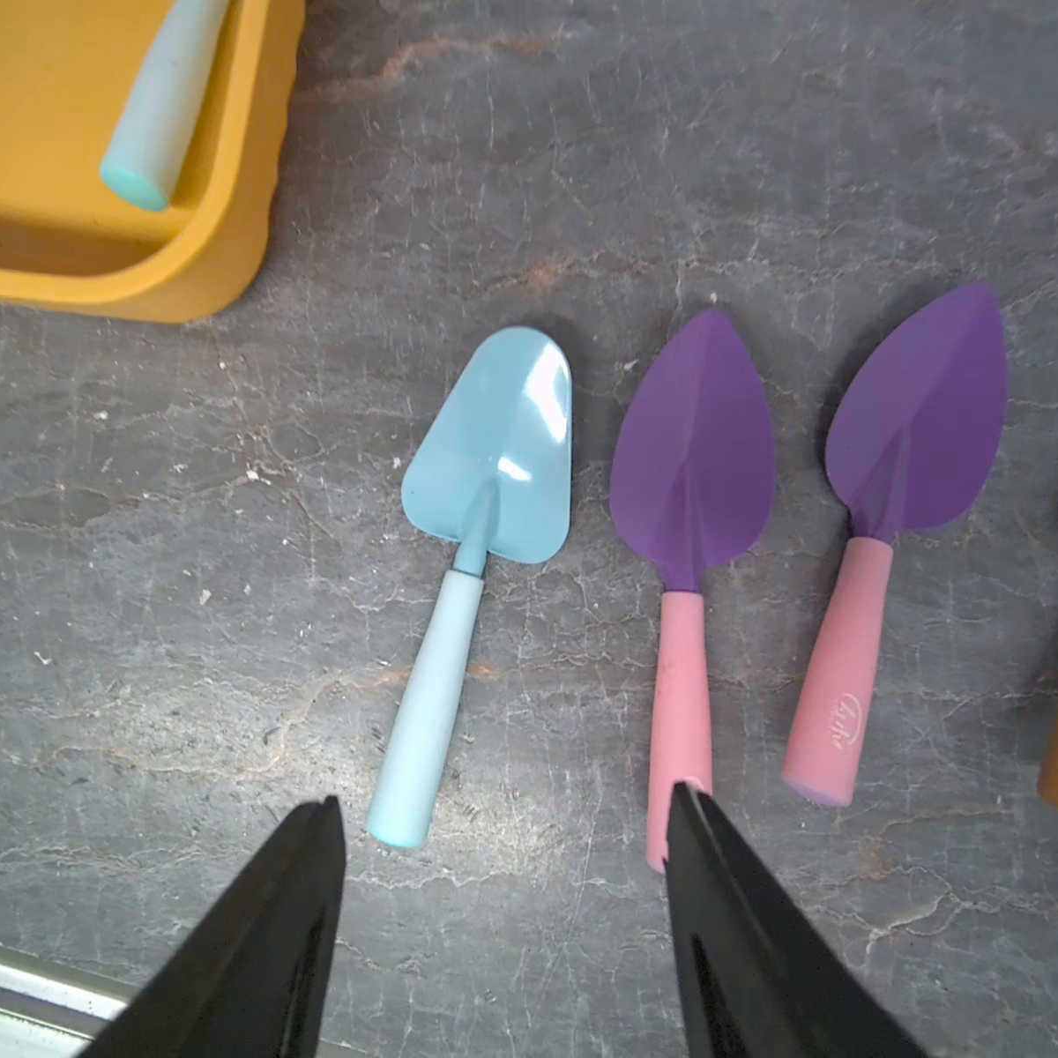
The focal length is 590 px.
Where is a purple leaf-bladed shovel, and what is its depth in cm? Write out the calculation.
Pixel: (920, 416)
Endpoints: (790, 733), (979, 283)
Size in pixels = √((979 - 790)² + (733 - 283)²) = 488 px
Real size ≈ 19.8 cm
Depth = focal length · real size / size in pixels = 590 · 19.8 / 488 = 23.9 cm
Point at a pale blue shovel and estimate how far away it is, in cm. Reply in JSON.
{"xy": [485, 490], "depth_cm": 25.9}
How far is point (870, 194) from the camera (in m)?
0.274
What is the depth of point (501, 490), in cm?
25.9
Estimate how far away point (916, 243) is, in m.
0.273
